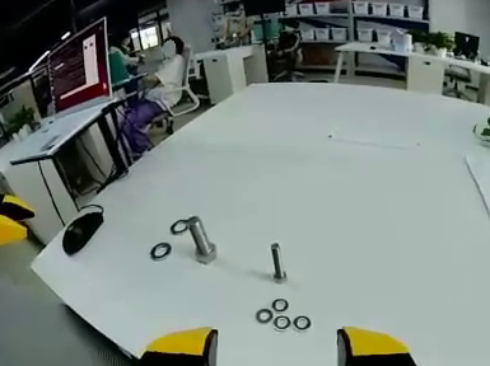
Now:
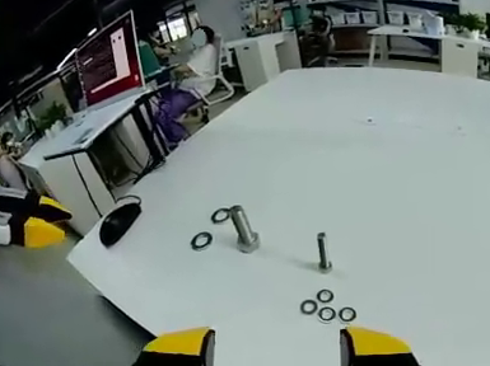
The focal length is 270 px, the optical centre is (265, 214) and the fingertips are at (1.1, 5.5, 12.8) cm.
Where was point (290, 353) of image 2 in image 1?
[248, 361]
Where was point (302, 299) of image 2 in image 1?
[257, 308]
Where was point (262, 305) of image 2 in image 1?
[219, 314]
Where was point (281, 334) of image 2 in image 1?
[239, 342]
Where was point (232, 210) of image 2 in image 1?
[190, 221]
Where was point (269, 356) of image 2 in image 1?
[227, 364]
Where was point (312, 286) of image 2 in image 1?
[267, 296]
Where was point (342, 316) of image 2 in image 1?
[297, 324]
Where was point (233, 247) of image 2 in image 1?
[191, 257]
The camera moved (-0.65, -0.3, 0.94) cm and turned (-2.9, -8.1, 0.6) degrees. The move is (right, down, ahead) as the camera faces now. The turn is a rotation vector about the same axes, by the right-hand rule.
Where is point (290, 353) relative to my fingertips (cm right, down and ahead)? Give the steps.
Match in image 1: (248, 361)
Lens distortion: too large to triangulate
Estimated depth ≈ 24.9 cm
Right of the camera ≈ 2.5 cm
Down from the camera ≈ 14.3 cm
From the fingertips = (right, down, depth) - fingertips = (2.5, 14.3, 24.9) - (1.1, 5.5, 12.8) = (1.4, 8.8, 12.1) cm
Between the fingers? no
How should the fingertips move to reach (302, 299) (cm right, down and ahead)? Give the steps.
Match in image 1: (257, 308)
Lens distortion: small
Without the rotation = (257, 308) rotated by (2.9, 8.1, -0.6) degrees = (296, 293)
Shift in x = 296 - 302 = -6 px, too small to triangulate
Estimated depth ≈ 29.4 cm
Right of the camera ≈ 4.1 cm
Down from the camera ≈ 9.6 cm
From the fingertips = (right, down, depth) - fingertips = (4.1, 9.6, 29.4) - (1.1, 5.5, 12.8) = (3.0, 4.1, 16.6) cm
Between the fingers? no
